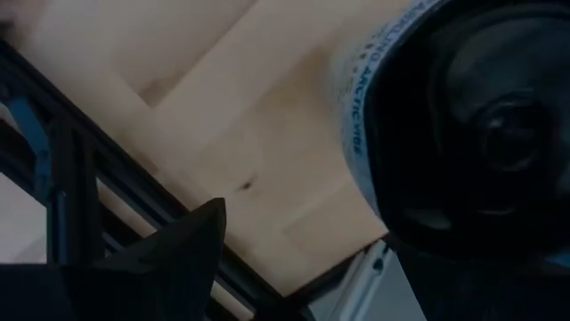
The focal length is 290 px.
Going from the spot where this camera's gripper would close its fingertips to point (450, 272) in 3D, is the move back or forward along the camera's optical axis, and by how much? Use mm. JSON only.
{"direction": "back", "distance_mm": 34}

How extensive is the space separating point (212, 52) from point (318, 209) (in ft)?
0.487

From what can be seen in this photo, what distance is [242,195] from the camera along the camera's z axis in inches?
9.56

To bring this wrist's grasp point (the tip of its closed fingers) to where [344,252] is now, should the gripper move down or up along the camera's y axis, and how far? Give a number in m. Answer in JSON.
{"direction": "down", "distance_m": 0.062}

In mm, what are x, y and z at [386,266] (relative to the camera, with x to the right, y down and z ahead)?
(92, 95, 265)

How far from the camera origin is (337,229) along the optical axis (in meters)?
0.253

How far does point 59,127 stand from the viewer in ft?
0.643

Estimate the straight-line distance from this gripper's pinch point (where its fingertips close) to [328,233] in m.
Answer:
0.153

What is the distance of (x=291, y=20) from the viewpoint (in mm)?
192

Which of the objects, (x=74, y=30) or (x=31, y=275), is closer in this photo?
(x=31, y=275)

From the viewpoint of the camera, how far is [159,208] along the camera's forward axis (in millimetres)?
234

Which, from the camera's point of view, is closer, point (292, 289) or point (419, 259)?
point (419, 259)

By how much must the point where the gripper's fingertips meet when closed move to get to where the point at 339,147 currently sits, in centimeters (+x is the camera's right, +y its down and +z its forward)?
(3.1, -3.1, 11.5)

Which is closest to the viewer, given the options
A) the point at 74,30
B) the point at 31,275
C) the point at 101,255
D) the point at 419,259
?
the point at 31,275

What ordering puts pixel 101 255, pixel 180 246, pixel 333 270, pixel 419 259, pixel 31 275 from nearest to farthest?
pixel 31 275
pixel 180 246
pixel 419 259
pixel 101 255
pixel 333 270

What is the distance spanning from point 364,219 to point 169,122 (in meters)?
0.178

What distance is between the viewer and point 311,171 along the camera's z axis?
0.764 ft

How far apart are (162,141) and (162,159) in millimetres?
15

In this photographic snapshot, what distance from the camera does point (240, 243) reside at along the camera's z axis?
0.857 feet

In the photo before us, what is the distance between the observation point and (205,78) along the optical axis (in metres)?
0.208

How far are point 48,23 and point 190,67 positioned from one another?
0.100 meters

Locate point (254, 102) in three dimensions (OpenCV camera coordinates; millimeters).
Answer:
(-24, -45, 213)

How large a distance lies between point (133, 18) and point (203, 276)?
0.627ft

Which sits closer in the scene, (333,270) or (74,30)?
(74,30)

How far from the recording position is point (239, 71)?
20.6 centimetres

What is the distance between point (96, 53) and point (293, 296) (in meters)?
0.261

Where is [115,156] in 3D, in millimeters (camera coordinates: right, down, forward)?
(-132, -5, 221)
